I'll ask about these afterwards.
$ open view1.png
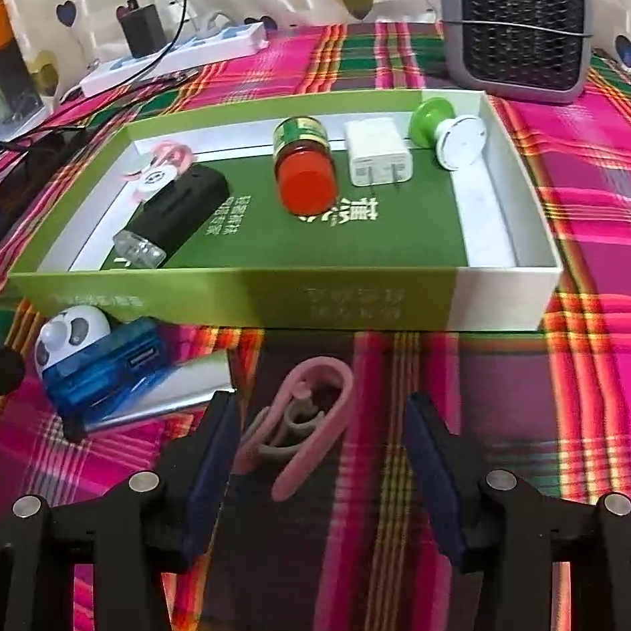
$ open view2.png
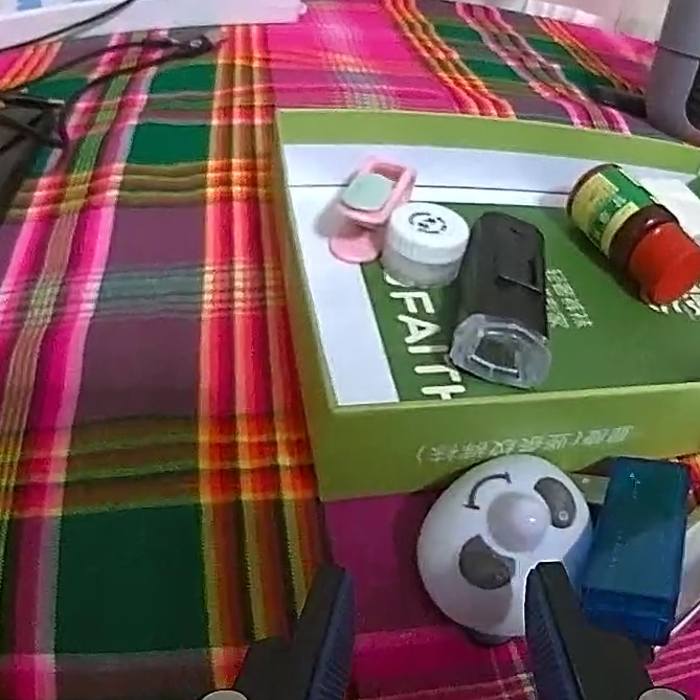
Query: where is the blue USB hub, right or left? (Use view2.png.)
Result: Right.
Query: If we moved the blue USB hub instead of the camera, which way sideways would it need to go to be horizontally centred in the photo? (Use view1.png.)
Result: Right.
